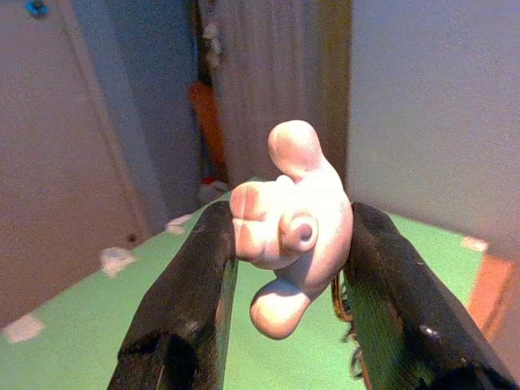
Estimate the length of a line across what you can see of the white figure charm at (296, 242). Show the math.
Actual size: about 5.0 cm
Edges: (270, 132), (311, 303)
Size in pixels = sqrt((311 - 270)^2 + (303 - 132)^2) = 176 px
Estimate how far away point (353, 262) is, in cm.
8.6
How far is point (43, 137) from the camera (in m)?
0.886
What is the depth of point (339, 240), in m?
0.085
